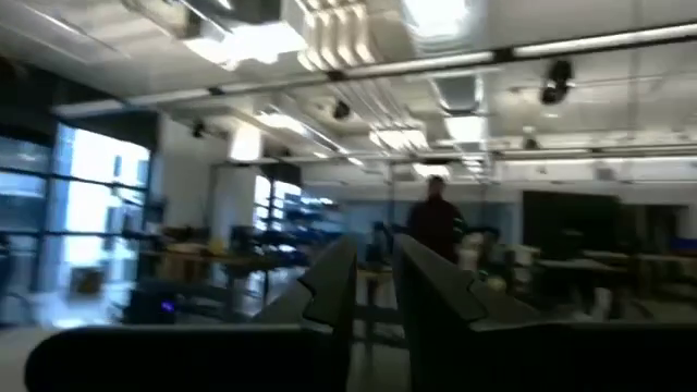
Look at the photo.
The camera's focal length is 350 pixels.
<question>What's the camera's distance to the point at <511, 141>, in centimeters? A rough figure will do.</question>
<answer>451</answer>
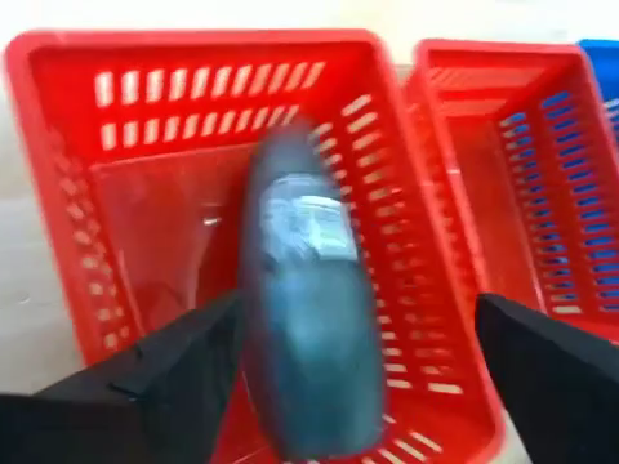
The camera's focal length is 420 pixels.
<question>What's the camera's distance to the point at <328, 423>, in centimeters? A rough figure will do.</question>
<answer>11</answer>
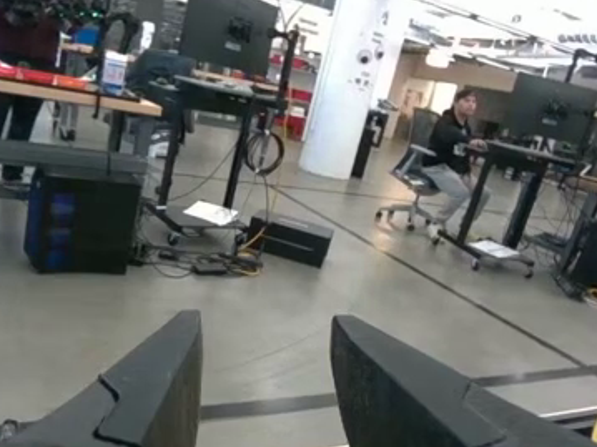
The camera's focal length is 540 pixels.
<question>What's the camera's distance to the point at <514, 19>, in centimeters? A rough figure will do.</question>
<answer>496</answer>
